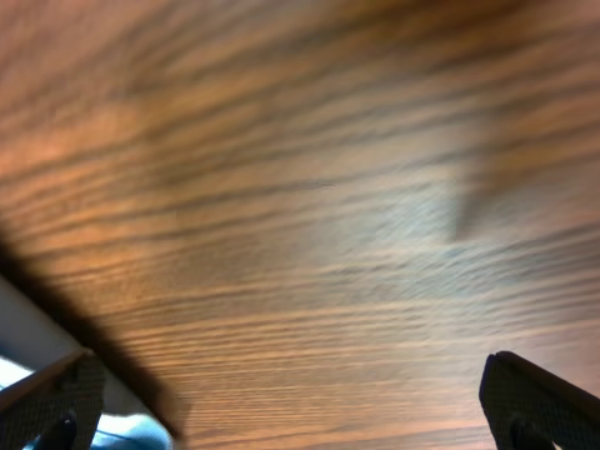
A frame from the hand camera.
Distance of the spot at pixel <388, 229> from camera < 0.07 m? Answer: No.
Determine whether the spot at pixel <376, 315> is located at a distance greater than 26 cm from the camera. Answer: No.
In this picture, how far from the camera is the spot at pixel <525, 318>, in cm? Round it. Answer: I'd say 13 cm.
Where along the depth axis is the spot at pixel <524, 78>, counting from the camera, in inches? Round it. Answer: Close to 3 in.
